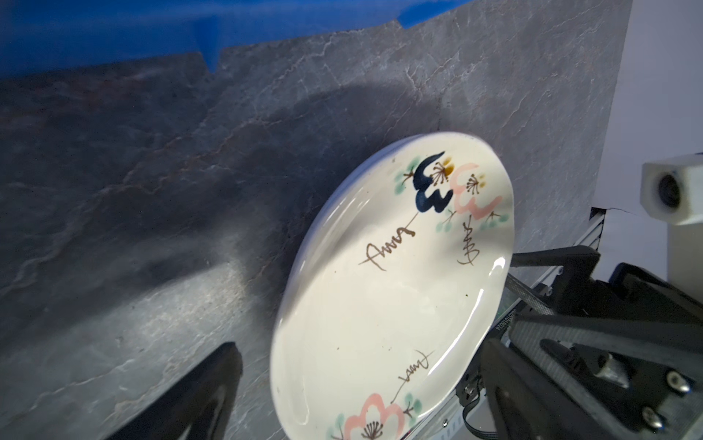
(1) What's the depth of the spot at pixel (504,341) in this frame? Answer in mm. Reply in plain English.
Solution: From the viewpoint of this photo, the spot at pixel (504,341) is 313 millimetres away.
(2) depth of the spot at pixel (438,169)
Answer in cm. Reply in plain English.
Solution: From the lens, the spot at pixel (438,169) is about 14.2 centimetres away.
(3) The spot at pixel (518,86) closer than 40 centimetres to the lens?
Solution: Yes
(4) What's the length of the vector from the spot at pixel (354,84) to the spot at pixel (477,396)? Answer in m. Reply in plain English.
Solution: Straight-line distance, the spot at pixel (354,84) to the spot at pixel (477,396): 0.360 metres.
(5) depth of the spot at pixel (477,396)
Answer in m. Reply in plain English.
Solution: The z-distance from the camera to the spot at pixel (477,396) is 0.308 metres.
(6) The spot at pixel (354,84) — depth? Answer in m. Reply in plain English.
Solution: In camera coordinates, the spot at pixel (354,84) has a depth of 0.139 metres.
